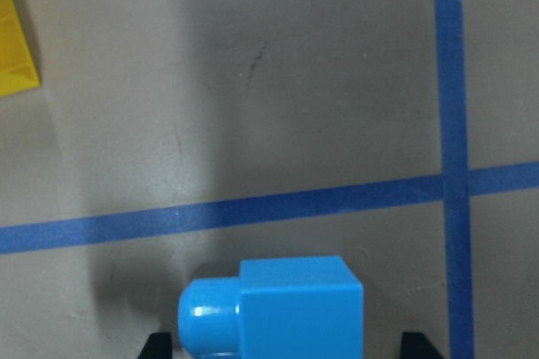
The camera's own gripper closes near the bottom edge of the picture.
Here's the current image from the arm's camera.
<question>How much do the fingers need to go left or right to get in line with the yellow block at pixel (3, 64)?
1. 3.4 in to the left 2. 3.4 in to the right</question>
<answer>1</answer>
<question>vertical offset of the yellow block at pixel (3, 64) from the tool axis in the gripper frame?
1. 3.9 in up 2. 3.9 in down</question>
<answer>1</answer>
